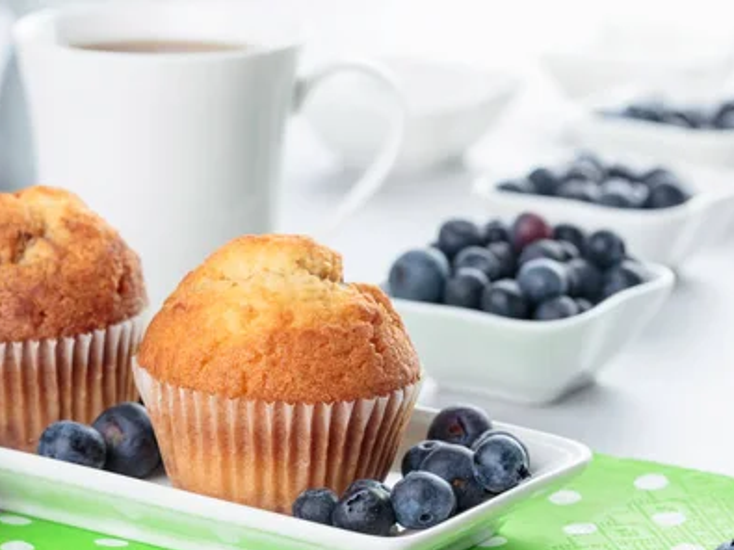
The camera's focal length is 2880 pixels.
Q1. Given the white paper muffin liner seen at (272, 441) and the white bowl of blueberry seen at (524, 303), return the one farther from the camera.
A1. white bowl of blueberry

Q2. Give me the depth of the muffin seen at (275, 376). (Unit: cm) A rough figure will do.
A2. 73

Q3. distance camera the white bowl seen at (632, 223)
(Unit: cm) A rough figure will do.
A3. 98

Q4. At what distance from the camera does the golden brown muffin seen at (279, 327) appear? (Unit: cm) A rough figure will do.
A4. 74

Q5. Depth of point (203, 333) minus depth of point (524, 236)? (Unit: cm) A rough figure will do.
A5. -18

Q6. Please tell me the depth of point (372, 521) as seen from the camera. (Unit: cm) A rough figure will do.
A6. 71

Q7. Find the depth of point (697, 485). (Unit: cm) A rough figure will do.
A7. 78

